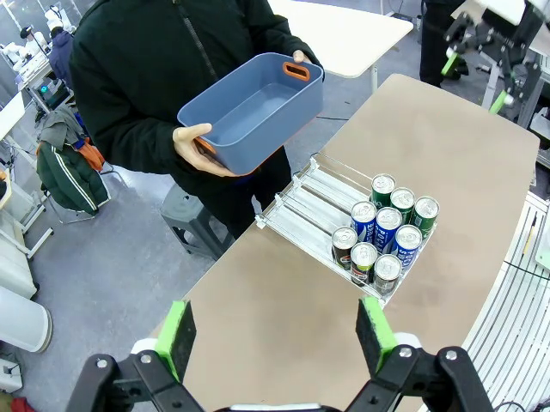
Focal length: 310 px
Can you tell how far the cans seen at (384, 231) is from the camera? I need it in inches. 22.5 in
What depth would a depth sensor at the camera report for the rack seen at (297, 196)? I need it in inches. 32.3 in
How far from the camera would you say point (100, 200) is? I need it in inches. 84.9 in
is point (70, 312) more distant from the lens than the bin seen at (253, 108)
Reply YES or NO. YES
